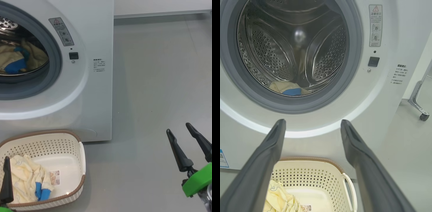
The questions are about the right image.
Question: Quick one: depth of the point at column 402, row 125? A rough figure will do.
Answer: 41 inches

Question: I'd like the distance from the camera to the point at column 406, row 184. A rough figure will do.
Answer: 25 inches

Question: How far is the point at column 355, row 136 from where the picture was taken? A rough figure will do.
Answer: 3 inches

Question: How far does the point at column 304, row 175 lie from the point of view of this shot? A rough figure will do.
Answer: 20 inches

